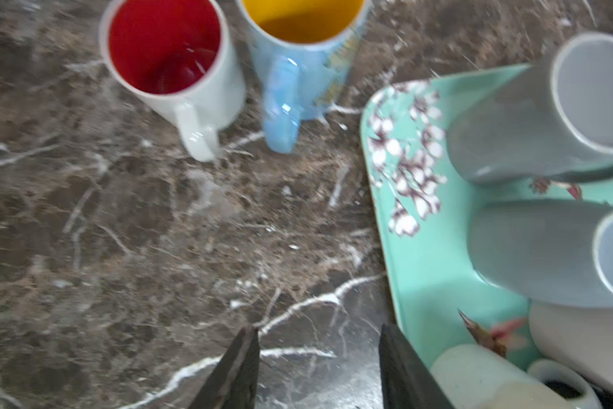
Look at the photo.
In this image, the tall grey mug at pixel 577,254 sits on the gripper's right.
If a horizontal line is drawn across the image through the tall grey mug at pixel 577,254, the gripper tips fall below it.
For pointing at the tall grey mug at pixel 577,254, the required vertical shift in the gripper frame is down.
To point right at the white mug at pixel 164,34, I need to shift 12.8 centimeters to the left and 8.9 centimeters up.
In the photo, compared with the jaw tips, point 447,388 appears lower.
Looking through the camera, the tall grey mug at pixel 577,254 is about 17.1 centimeters away.
